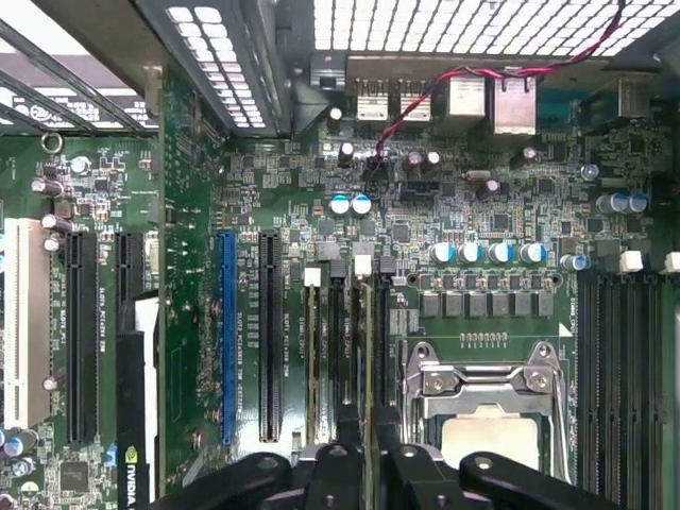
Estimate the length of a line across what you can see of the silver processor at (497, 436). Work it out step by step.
Physical span ≈ 4.2 cm
Opposite edges: (442, 436), (537, 437)
Span in pixels = √((537 − 442)² + (437 − 436)²) = 95 px
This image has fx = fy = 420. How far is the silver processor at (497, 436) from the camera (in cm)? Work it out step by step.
Depth = focal length × physical span ÷ span in pixels = 420 × 4.2 ÷ 95 = 18.6 cm
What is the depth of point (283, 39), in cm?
13.9
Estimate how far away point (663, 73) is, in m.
0.165
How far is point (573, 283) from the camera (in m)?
0.192
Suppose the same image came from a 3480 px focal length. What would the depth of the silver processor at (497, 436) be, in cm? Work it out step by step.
Depth = focal length × physical span ÷ span in pixels = 3480 × 4.2 ÷ 95 = 153.9 cm
